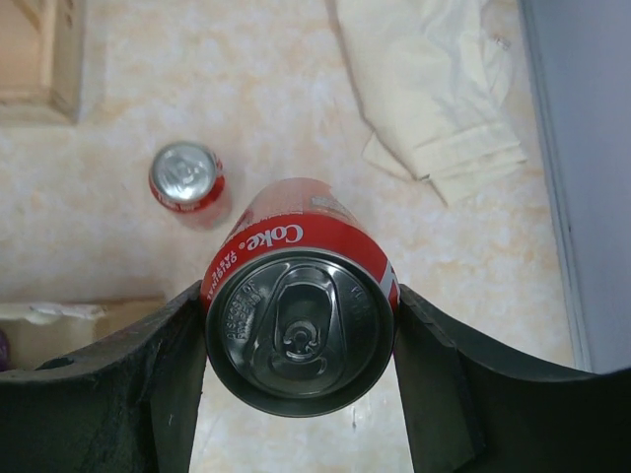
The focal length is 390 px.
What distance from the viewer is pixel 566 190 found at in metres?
0.51

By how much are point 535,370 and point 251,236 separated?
0.08m

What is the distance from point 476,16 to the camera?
47.8 cm

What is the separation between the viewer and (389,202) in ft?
1.53

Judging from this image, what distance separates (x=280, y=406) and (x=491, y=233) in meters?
0.43

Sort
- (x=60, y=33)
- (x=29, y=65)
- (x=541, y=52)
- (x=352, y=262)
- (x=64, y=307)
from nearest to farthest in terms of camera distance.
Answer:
(x=352, y=262)
(x=64, y=307)
(x=60, y=33)
(x=29, y=65)
(x=541, y=52)

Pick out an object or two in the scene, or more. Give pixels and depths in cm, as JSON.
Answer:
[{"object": "beige cloth", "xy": [424, 89], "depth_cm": 45.0}, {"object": "red Coke can", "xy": [296, 325], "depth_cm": 10.9}]

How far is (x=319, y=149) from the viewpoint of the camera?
0.47 metres

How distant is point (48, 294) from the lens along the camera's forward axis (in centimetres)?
39.8

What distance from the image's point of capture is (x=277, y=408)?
118 millimetres

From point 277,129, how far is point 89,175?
216 mm

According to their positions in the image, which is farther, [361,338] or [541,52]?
[541,52]

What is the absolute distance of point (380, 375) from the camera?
0.12 metres

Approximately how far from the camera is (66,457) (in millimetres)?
62

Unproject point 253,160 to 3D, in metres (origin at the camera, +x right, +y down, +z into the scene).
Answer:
(-0.072, -0.093, 0.451)

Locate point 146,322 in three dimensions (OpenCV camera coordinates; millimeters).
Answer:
(-45, 22, 103)

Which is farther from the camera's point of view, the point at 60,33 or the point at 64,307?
the point at 60,33

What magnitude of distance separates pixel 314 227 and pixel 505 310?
43.2cm
